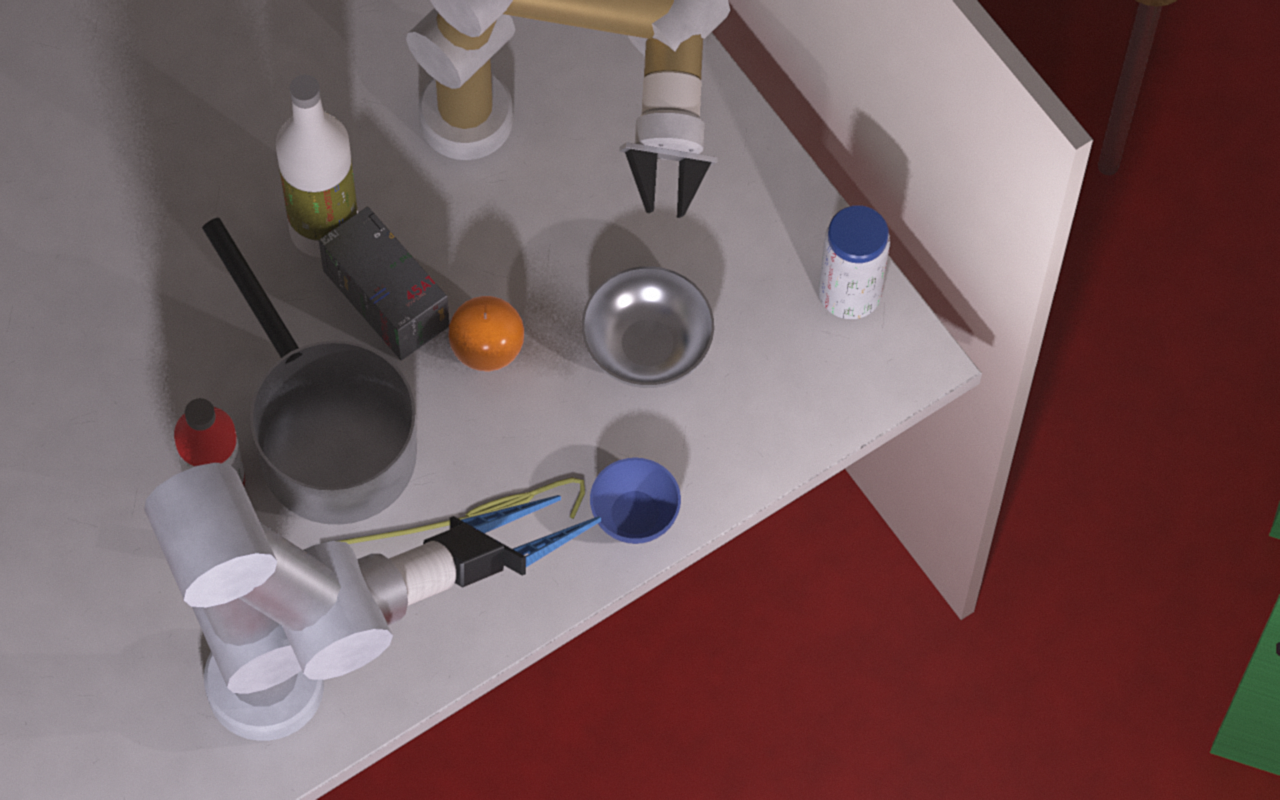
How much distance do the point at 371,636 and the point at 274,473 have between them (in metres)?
0.345

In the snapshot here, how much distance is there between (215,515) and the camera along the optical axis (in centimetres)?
333.1

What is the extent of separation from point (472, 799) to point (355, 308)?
823 millimetres

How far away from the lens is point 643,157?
3822mm

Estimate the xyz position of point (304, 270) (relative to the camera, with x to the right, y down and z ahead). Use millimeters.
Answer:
(-361, -139, 3952)

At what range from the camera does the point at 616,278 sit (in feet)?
12.809

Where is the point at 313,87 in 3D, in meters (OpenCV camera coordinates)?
(-0.329, -0.315, 3.702)

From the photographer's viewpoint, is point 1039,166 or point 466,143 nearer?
point 1039,166

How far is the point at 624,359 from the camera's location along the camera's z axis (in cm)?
390.6

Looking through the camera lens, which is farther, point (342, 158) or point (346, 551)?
point (342, 158)

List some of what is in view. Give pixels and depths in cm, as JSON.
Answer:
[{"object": "bowl", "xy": [635, 500], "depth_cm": 383.7}, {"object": "jar", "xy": [854, 262], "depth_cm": 381.4}]

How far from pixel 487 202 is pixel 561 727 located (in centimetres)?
83.3

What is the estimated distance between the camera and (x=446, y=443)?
3.867m

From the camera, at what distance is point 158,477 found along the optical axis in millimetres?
3847

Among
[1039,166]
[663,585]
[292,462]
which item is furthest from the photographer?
[663,585]

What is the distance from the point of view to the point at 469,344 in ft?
12.623

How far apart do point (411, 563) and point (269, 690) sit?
0.233m

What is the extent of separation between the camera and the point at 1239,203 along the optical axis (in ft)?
15.961
